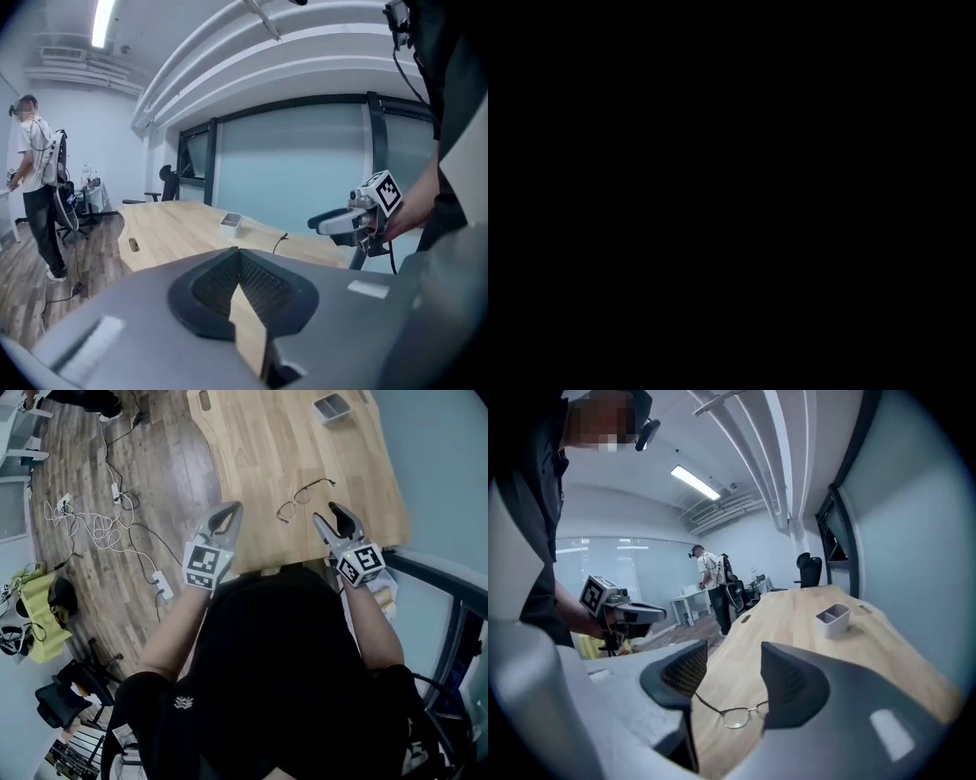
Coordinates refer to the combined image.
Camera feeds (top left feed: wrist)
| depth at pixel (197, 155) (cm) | 209 |
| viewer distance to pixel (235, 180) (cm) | 148 |
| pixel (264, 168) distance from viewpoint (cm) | 125 |
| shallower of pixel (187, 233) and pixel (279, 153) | pixel (187, 233) |
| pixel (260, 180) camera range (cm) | 129 |
